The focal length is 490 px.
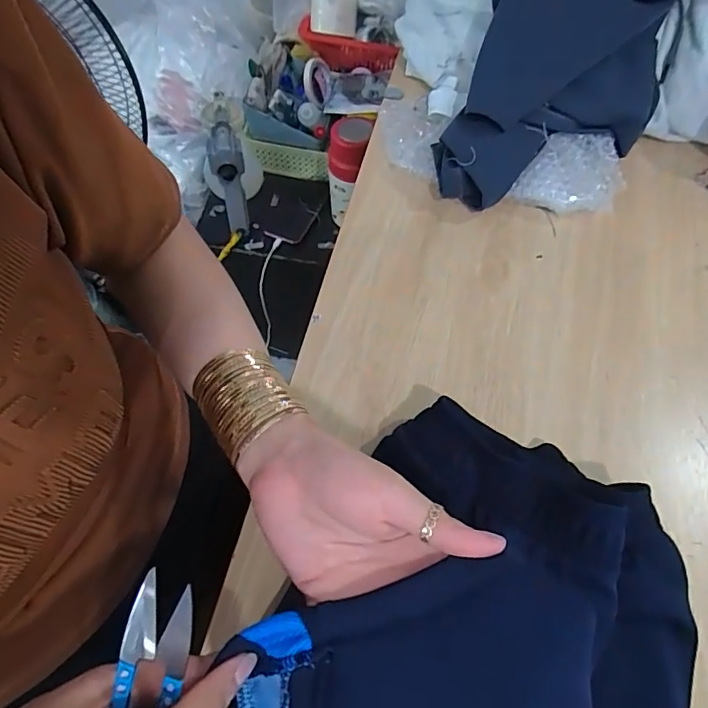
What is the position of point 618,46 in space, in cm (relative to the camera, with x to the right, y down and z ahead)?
(28.1, -32.7, 50.5)

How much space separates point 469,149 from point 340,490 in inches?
15.64

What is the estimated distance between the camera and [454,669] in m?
0.202

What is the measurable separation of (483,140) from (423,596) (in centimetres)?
43.6

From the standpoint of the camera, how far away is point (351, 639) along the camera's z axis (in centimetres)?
21.4

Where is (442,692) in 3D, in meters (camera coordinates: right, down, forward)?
(0.036, 0.137, 0.200)

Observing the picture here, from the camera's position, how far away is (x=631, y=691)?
305mm

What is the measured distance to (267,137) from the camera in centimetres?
97.9

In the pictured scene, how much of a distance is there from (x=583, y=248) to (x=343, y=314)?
0.874 feet

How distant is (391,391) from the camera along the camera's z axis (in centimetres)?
43.6

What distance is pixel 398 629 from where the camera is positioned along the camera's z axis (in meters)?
0.214

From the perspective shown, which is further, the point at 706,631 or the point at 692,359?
the point at 692,359

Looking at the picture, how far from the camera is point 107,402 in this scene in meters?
0.236

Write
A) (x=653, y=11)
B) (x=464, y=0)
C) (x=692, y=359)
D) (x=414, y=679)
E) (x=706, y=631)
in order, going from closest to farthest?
1. (x=414, y=679)
2. (x=706, y=631)
3. (x=692, y=359)
4. (x=653, y=11)
5. (x=464, y=0)

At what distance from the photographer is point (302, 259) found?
937 millimetres

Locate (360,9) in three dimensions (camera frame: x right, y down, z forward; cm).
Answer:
(1.4, -72.2, 101.3)

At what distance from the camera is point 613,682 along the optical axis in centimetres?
30.6

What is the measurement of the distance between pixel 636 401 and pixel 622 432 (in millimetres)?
36

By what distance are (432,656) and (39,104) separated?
0.278 meters

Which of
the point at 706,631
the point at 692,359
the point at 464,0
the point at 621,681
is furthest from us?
the point at 464,0

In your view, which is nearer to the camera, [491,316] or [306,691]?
[306,691]

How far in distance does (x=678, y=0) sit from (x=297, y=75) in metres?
0.716
